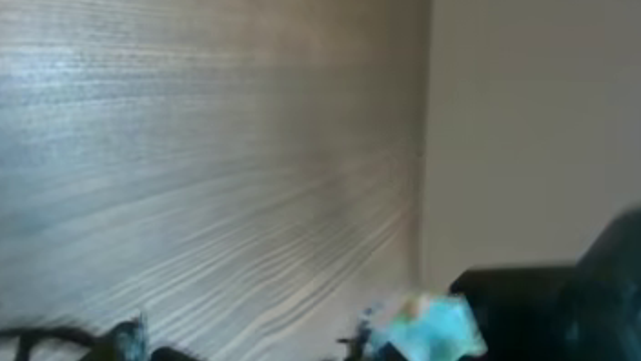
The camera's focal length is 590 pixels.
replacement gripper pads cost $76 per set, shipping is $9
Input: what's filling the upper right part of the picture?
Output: It's a plain, pale wall.
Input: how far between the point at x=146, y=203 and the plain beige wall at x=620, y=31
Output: 76 centimeters
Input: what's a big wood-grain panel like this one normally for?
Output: covering or dividing a space
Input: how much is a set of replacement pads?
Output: A set of pads costs $76.
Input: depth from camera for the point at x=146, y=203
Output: 36 centimeters
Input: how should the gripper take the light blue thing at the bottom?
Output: gently, with a light squeeze
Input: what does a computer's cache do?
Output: It keeps recently used data close by so it can be read faster.
